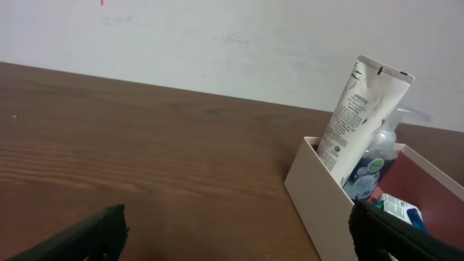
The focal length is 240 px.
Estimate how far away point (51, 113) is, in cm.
39.9
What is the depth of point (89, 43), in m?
0.511
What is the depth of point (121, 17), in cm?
49.0
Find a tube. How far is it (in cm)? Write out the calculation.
Pixel: (379, 83)
Opposite edges: (323, 162), (388, 66)
Span in pixels = sqrt((388 - 323)^2 + (162 - 66)^2) = 116 px
Physical span: about 12.7 cm
Depth = focal length * physical span / span in pixels = 240 * 12.7 / 116 = 26.3 cm
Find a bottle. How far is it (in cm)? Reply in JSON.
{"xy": [375, 162], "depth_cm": 31.4}
